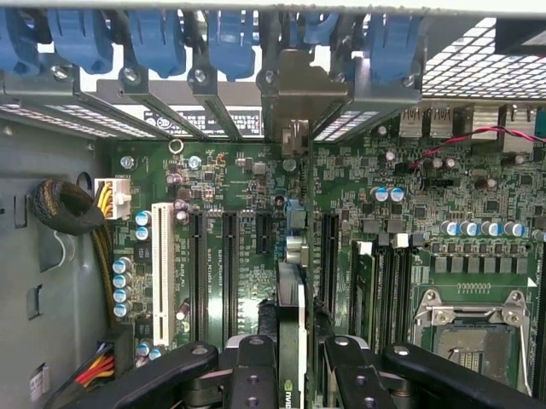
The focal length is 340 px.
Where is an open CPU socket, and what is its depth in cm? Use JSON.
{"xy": [469, 329], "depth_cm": 21.5}
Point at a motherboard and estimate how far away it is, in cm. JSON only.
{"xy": [230, 195], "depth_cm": 20.9}
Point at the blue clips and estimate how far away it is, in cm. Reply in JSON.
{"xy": [230, 39], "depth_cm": 8.3}
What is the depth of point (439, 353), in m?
0.215
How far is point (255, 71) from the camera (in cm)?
9.6
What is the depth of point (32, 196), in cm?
14.6
